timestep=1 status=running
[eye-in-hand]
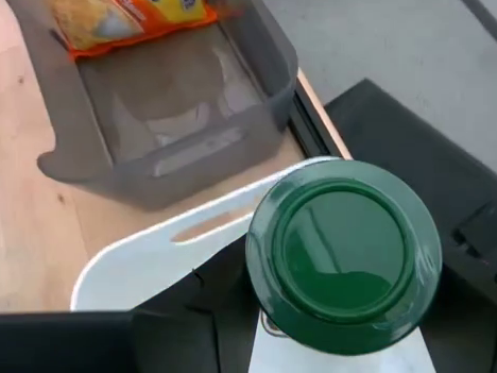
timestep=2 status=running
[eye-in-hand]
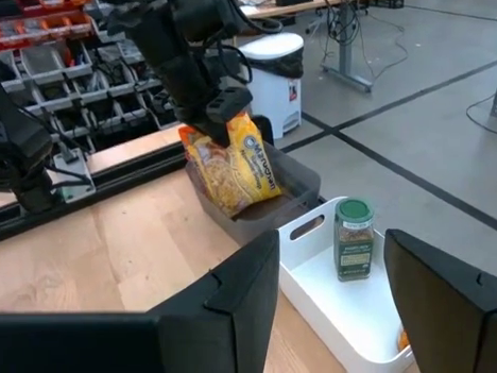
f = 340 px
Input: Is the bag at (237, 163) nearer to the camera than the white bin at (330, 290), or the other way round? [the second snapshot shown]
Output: the white bin
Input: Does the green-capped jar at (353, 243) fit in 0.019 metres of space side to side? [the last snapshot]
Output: no
